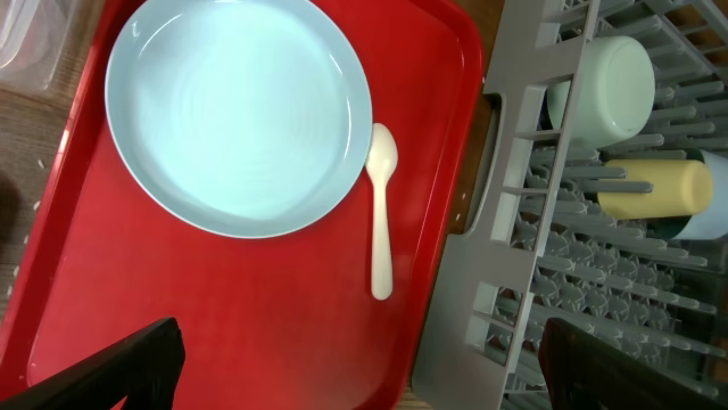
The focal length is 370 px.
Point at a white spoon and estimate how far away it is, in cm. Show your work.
Location: (382, 152)
Endpoints: (376, 298), (382, 125)
Size in pixels = sqrt((382 - 376)^2 + (298 - 125)^2) = 173 px
True size ≈ 15.5 cm
Depth = focal length * true size / size in pixels = 370 * 15.5 / 173 = 33.2 cm
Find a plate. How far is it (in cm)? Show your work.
Location: (239, 100)
Endpoints: (108, 119), (371, 119)
Size in pixels = 371 - 108 = 263 px
True size ≈ 18.4 cm
Depth = focal length * true size / size in pixels = 370 * 18.4 / 263 = 25.9 cm
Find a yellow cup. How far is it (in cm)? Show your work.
Location: (680, 195)
Endpoints: (655, 160), (655, 216)
Size in pixels = 216 - 160 = 56 px
True size ≈ 6.1 cm
Depth = focal length * true size / size in pixels = 370 * 6.1 / 56 = 40.3 cm
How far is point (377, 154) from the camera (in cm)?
32.3
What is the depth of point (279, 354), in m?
0.304
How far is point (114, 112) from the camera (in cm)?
23.0
